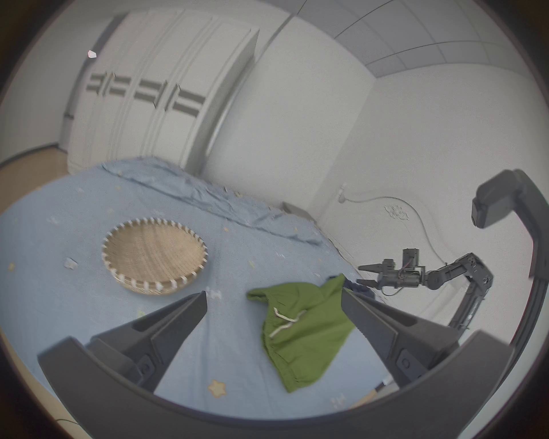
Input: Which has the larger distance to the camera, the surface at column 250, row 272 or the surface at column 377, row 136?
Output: The surface at column 377, row 136.
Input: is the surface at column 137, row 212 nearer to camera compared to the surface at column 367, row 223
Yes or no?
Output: Yes.
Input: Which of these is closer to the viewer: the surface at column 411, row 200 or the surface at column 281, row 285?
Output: The surface at column 281, row 285.
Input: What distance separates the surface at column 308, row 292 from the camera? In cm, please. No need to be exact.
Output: 45 cm.
